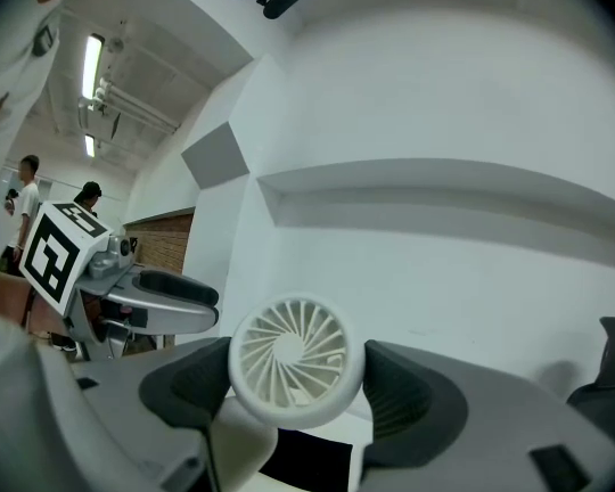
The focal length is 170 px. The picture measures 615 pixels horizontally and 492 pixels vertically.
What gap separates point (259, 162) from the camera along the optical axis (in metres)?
0.623

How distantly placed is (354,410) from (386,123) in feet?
2.925

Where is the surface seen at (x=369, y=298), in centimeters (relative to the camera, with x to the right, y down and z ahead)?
(19.3, 16.2, 50.0)

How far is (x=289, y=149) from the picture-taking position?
567 millimetres

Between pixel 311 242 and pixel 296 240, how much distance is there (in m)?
0.065

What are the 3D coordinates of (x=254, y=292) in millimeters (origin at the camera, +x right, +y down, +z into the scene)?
(-214, 185, 658)

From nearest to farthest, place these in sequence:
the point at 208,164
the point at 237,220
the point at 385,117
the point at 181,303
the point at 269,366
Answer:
the point at 269,366 → the point at 181,303 → the point at 385,117 → the point at 237,220 → the point at 208,164

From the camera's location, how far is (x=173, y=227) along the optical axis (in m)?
1.398

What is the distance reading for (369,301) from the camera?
49.9 cm

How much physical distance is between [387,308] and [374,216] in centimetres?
29.1

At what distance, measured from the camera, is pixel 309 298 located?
3.25 inches

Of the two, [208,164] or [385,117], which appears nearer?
[385,117]

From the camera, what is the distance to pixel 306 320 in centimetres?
7.9

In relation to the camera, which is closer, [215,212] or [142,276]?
[142,276]

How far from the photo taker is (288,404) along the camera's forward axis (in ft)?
0.168

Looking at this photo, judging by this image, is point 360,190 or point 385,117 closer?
point 385,117

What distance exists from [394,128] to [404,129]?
0.094 ft

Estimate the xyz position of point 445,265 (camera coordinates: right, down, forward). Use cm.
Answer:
(39.6, 5.2, 41.6)

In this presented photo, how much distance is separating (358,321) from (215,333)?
49.7cm

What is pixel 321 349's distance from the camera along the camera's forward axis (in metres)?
0.069

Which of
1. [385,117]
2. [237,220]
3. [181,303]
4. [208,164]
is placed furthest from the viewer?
[208,164]

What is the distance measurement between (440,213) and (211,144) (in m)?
0.851

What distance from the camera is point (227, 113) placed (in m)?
0.515
